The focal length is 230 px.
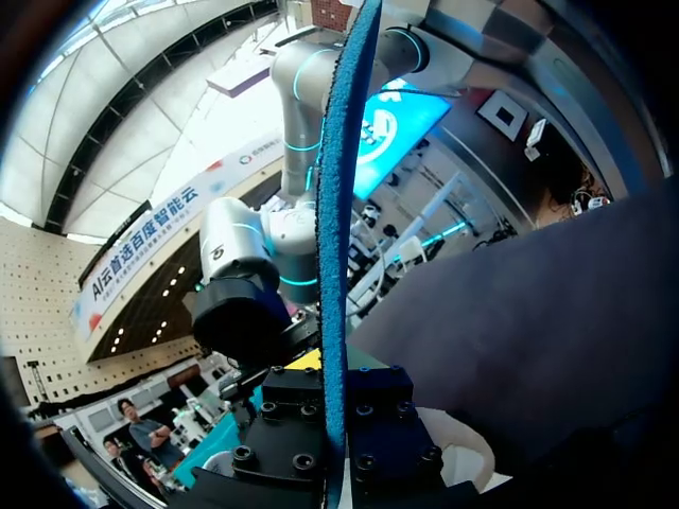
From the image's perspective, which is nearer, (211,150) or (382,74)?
(382,74)

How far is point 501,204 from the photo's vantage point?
1.450 m

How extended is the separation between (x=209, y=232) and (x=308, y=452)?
0.293 meters

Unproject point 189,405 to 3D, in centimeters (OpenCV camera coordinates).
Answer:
(-361.3, 355.6, 370.3)

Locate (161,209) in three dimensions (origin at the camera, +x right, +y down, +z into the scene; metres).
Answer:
(-5.962, -1.710, 5.758)

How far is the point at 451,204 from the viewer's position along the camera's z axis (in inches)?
109.24

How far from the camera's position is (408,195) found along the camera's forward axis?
4.104 metres

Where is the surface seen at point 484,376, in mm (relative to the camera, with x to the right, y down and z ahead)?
(159, 127, 180)

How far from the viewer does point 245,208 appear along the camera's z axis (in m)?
0.331

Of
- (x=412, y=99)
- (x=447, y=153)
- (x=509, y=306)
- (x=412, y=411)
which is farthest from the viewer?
(x=447, y=153)

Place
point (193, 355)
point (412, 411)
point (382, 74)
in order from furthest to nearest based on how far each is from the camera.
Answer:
point (193, 355) > point (382, 74) > point (412, 411)

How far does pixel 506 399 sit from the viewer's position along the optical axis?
0.426ft

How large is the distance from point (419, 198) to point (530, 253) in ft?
13.249

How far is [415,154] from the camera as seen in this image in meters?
3.069

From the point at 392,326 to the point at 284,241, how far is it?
1.364ft

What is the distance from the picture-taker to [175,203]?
5996mm

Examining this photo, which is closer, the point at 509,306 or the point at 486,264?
the point at 509,306

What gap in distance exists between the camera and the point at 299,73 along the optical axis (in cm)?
27.3

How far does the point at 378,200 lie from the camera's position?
4915 mm

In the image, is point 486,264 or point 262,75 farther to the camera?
point 262,75

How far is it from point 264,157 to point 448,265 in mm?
7128

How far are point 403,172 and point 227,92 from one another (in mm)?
3108

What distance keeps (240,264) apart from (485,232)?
2.940 metres
